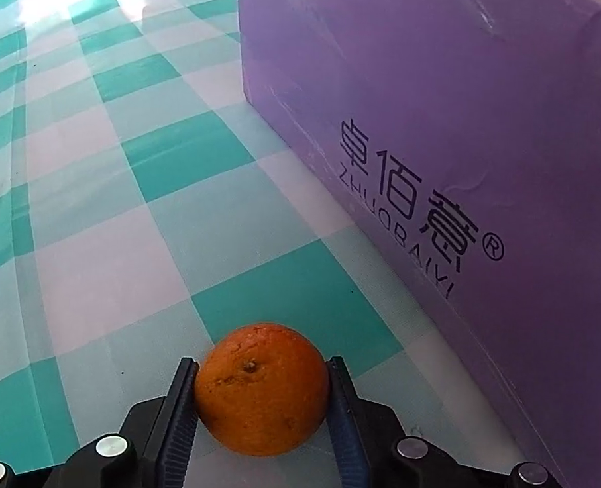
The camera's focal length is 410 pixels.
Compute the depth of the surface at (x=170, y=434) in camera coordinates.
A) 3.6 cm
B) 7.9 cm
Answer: B
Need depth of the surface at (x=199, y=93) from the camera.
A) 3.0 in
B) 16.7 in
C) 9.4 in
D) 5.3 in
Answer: C
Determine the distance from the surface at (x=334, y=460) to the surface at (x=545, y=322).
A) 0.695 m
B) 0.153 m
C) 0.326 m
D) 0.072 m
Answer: D
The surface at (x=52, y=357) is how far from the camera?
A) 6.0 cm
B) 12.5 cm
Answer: B
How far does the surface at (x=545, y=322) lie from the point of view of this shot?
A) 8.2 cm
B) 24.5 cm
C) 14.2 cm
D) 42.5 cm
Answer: A
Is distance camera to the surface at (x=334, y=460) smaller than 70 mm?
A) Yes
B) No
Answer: B
